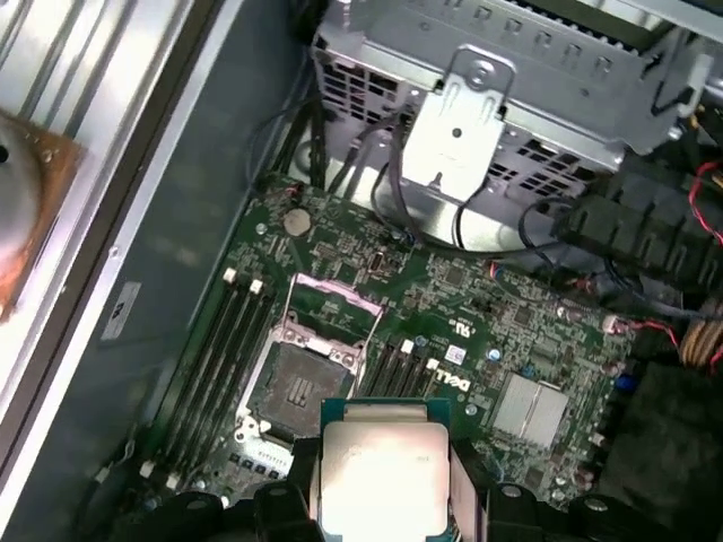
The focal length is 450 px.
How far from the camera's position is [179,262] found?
26.3 cm

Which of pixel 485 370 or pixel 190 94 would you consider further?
pixel 485 370

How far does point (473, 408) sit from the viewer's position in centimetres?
32.6

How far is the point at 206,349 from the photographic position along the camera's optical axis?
326mm

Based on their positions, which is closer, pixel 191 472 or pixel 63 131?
pixel 191 472

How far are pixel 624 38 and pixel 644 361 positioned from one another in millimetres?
212

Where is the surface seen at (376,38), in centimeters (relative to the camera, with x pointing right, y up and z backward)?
(1.0, 13.7, -25.9)

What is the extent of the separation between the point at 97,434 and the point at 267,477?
120 millimetres

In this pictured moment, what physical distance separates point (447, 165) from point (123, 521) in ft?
1.095

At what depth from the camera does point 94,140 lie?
357 mm

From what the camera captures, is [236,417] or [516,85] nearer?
[516,85]

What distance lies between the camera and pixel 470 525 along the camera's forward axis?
11.7 cm

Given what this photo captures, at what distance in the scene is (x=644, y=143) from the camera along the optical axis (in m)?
0.215

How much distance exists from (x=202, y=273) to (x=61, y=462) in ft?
0.441

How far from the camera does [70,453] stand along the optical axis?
0.760 ft

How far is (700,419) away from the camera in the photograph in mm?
246

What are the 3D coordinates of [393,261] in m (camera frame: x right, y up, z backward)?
(0.025, 0.011, -0.333)

